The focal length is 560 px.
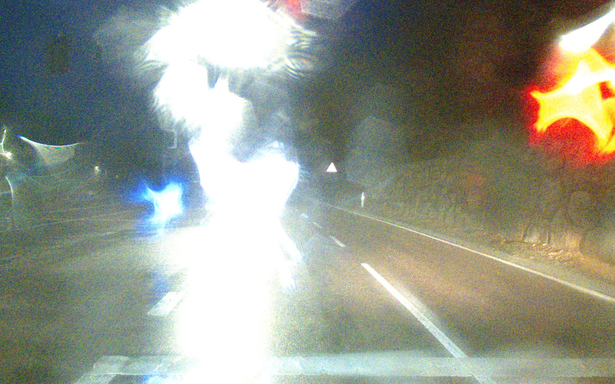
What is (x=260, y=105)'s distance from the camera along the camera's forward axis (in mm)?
28071

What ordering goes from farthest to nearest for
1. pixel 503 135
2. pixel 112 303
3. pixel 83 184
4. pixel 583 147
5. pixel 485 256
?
pixel 83 184, pixel 503 135, pixel 485 256, pixel 583 147, pixel 112 303

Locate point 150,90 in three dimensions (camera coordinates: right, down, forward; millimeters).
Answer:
(-5575, -3448, 19754)

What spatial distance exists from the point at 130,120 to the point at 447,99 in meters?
18.3

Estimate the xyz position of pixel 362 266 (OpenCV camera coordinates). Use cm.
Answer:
(101, 133, 1036)

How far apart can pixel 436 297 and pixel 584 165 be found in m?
5.74

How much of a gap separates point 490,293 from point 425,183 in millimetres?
15483

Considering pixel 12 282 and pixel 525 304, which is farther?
pixel 12 282

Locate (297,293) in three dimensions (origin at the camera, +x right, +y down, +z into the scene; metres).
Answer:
(-0.15, 1.39, 8.04)

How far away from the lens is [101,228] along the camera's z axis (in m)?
19.5

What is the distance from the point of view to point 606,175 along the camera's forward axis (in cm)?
1068

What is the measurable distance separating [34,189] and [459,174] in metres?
32.2

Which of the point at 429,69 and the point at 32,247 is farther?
the point at 429,69

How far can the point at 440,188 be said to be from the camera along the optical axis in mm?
20709

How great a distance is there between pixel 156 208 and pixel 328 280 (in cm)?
1248

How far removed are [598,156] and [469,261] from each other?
128 inches

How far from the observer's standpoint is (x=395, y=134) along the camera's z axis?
42.0 m

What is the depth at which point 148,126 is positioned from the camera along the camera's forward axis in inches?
784

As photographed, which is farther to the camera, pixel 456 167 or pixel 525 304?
pixel 456 167

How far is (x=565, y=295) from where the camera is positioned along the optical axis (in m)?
8.23

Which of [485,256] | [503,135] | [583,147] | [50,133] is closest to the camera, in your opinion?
[583,147]

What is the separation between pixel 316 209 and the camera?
46.8 meters

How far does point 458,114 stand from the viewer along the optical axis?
1196 inches
